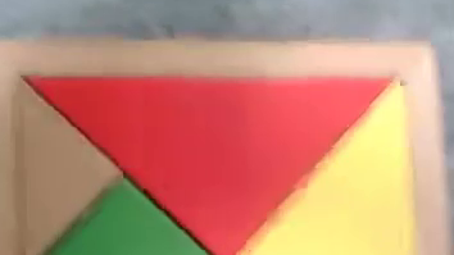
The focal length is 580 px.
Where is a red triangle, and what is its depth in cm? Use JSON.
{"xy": [218, 148], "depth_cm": 14.3}
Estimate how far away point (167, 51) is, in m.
0.14
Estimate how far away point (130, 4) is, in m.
0.14
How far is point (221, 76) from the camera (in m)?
0.14
